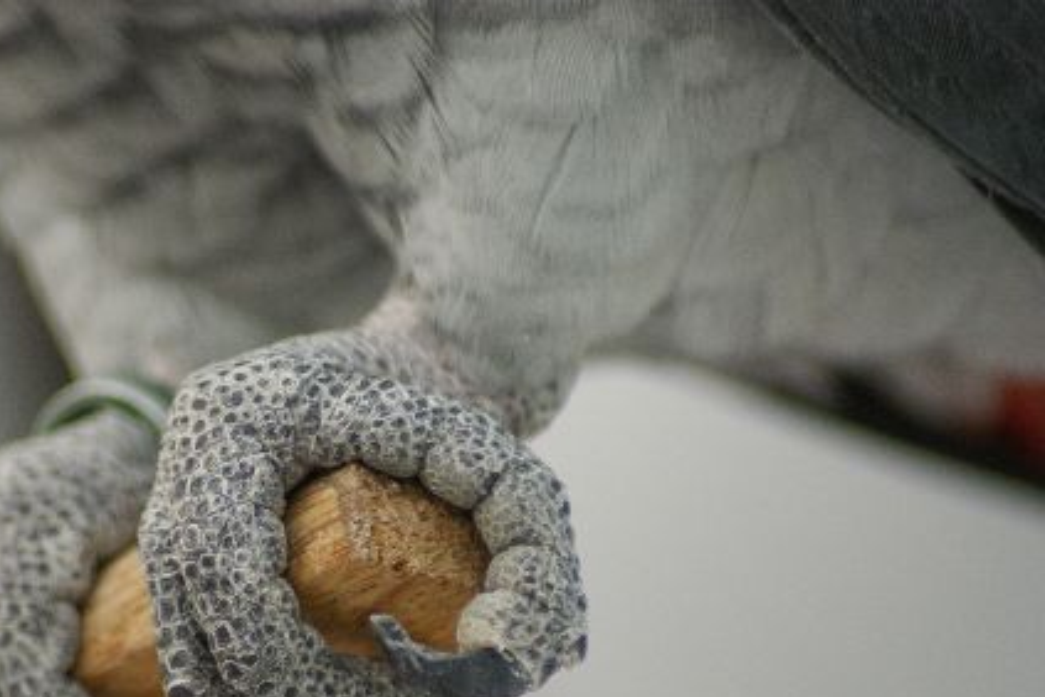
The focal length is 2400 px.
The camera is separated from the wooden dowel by 20.5 centimeters.
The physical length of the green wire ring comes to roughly 1.4 centimeters.
